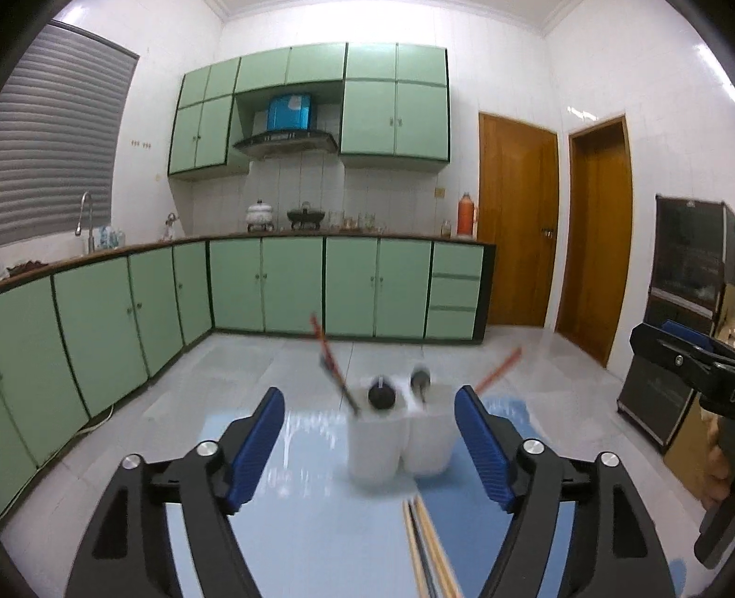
**So how far away from us is the holder located at (399, 439) in this picture?**
0.31m.

**So how far away from us is the spot at (436, 366) in this picture?**
1.73m.

**So how far away from us is the spot at (544, 127) in this picture?**
2.06m.

**So how far away from us is the spot at (359, 191) in this picture?**
2.33m.

**So how far away from us is the spot at (172, 273) in this picture?**
1.52m.

**So how far away from us is the spot at (484, 548) in this picture?**
0.21m.

**Please report the distance between the lens and the spot at (282, 192).**
That's 2.34m.

**If I'm looking through this camera, how far away is the spot at (295, 98)?**
The spot at (295, 98) sits about 1.86m away.

